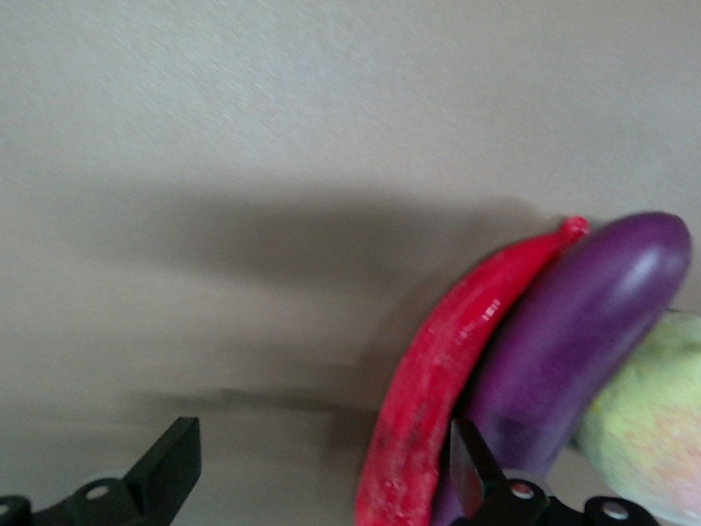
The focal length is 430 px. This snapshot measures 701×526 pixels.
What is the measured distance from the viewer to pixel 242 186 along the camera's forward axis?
148mm

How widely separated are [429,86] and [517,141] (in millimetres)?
39

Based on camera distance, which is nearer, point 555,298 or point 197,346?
point 555,298

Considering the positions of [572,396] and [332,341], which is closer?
[572,396]

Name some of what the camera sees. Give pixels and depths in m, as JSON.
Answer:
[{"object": "eggplant", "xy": [575, 340], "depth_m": 0.136}, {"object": "chili", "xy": [455, 373], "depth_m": 0.155}]

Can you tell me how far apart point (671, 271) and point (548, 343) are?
0.041 metres

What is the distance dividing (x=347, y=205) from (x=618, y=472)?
0.139 m

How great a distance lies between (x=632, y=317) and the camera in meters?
0.130

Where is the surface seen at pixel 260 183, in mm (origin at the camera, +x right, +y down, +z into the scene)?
(-33, -29, 149)

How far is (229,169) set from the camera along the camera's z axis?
0.146 meters

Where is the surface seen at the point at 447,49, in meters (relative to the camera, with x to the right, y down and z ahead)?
(0.032, -0.074, 0.144)

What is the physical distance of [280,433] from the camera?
17.8cm

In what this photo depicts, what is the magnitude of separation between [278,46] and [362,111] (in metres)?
0.034

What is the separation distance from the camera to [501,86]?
149 mm

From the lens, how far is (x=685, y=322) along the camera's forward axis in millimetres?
159

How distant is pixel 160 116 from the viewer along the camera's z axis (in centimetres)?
13.9

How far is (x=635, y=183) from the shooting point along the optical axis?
16.6cm
